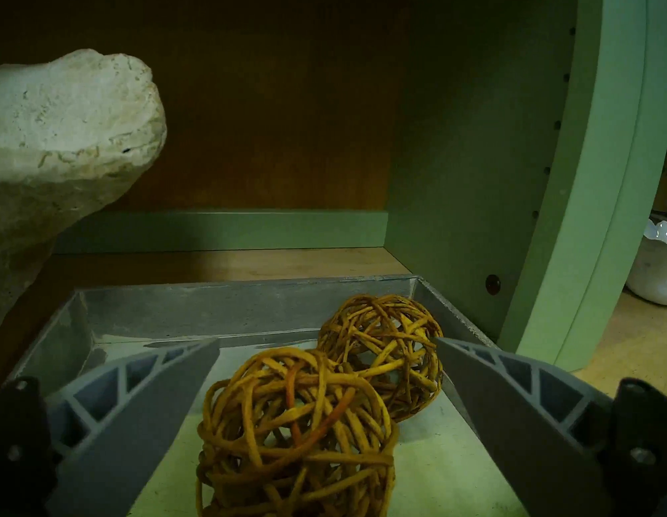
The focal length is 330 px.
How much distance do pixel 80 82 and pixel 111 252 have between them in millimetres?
262

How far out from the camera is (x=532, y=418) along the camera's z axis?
2.58 inches

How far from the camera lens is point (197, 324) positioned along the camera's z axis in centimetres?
24.1

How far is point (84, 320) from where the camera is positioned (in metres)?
0.210

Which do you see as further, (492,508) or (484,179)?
(484,179)

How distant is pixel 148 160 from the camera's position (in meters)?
0.153

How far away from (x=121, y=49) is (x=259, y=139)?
7.40 inches

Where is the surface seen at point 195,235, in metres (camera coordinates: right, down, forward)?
(-0.175, -0.030, 0.401)

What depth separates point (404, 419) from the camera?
0.584ft

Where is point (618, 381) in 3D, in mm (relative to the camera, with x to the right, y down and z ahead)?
(242, 104, 234)

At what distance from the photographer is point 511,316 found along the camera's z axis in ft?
0.702

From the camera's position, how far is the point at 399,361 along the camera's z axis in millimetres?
160

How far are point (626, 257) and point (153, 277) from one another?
0.431 meters

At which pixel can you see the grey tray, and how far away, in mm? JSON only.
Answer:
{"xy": [231, 302], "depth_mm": 241}

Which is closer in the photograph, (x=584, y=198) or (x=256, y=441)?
(x=256, y=441)

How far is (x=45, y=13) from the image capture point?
0.264 meters

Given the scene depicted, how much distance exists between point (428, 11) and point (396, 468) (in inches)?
16.96

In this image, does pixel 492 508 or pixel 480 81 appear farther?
pixel 480 81
